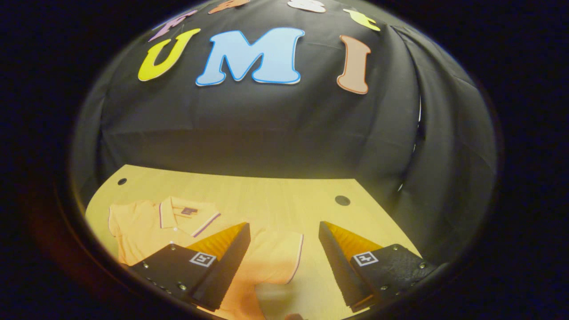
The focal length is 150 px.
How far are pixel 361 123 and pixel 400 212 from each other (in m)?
0.50

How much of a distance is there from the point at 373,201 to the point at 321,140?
0.31m

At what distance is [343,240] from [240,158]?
0.43 metres

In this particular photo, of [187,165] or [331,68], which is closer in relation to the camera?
[331,68]

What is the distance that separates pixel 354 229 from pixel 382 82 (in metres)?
0.62

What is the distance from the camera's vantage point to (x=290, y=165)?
19.88 inches

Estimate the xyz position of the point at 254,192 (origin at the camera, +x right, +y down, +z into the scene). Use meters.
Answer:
(-0.091, 0.100, 0.418)

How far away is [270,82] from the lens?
0.38 metres

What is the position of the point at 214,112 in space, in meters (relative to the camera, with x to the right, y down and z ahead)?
(-0.226, -0.189, 0.390)

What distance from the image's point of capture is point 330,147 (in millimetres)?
494

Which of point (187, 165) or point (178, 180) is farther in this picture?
point (187, 165)

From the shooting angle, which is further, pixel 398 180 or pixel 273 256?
pixel 398 180

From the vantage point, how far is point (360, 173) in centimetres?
55.7

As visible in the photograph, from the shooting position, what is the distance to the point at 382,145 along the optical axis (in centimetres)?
48.9

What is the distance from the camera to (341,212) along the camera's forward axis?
36.6cm

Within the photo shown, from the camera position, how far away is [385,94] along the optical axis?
15.90 inches

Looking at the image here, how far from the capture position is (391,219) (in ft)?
1.06
